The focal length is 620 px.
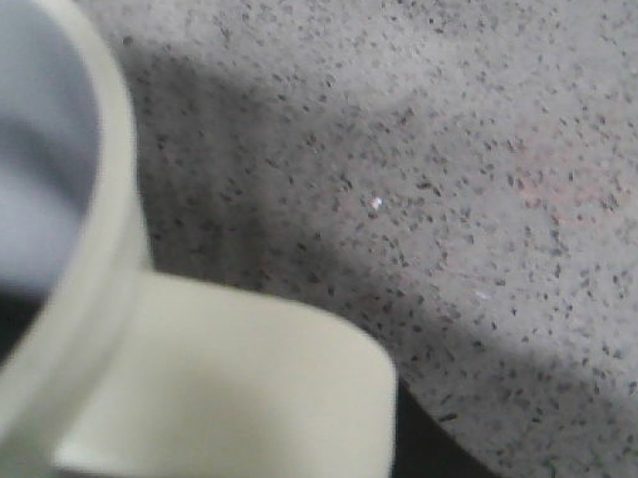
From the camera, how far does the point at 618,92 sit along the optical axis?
19.2cm

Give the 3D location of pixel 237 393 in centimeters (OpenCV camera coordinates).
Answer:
(-0.8, 1.6, 6.3)

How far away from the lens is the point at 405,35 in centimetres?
19.8

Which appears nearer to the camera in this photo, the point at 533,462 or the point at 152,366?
the point at 152,366

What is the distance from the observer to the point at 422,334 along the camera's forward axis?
6.08 inches

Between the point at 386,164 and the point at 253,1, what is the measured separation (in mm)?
76

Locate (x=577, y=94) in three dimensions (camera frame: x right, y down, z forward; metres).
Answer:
(0.080, -0.045, 0.191)

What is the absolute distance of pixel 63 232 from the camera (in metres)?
0.129

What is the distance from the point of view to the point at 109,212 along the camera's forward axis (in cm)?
6.9

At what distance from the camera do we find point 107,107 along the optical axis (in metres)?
0.077

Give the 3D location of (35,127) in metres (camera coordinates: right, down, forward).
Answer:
(-0.050, -0.020, 0.109)

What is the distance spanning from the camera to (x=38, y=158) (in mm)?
116

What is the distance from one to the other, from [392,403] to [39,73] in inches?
2.85

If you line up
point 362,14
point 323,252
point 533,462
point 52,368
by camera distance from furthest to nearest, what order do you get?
point 362,14
point 323,252
point 533,462
point 52,368

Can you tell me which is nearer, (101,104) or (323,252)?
(101,104)

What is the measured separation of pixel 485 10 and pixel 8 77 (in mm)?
155

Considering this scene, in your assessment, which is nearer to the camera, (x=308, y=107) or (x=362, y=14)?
(x=308, y=107)

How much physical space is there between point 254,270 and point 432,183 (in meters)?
0.056

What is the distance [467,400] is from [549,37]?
12.3 cm

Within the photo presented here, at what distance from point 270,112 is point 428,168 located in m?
0.049

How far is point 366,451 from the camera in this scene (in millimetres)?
64

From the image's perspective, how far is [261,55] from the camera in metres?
0.193

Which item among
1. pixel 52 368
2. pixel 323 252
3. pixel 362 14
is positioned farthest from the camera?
pixel 362 14
